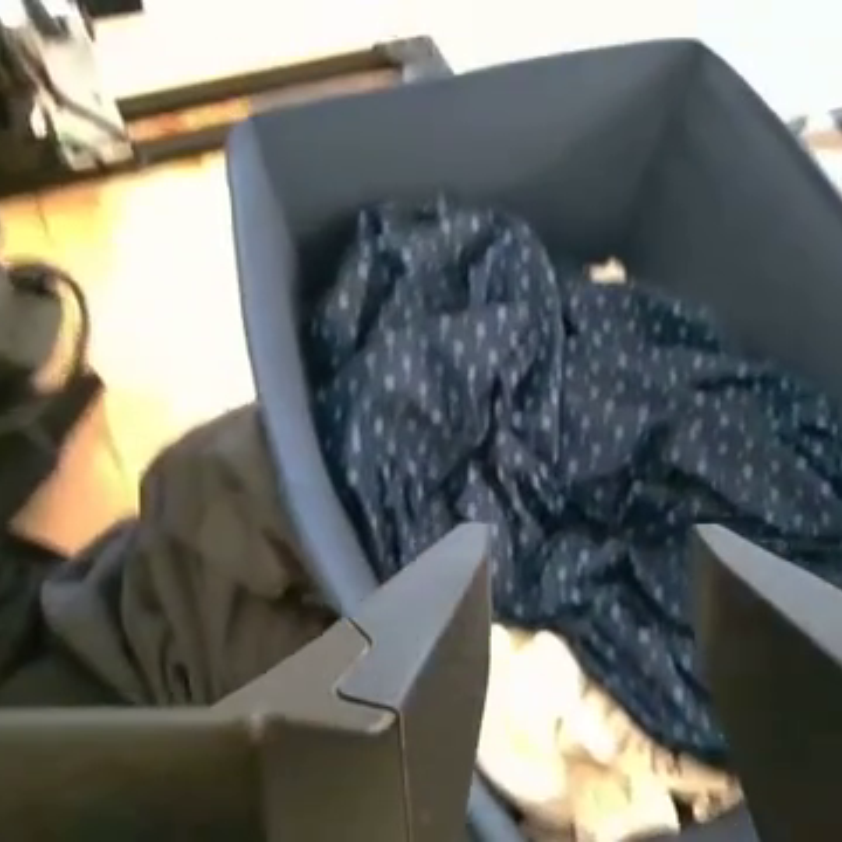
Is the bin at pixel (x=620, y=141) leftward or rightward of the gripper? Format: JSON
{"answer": "right"}
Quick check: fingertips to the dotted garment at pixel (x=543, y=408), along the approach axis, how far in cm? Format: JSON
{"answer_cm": 27.7}
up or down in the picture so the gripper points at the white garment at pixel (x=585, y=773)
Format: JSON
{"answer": "down"}
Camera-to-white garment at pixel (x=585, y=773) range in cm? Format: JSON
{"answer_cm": 35.6}
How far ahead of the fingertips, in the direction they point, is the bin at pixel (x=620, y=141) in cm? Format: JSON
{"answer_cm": 39.4}
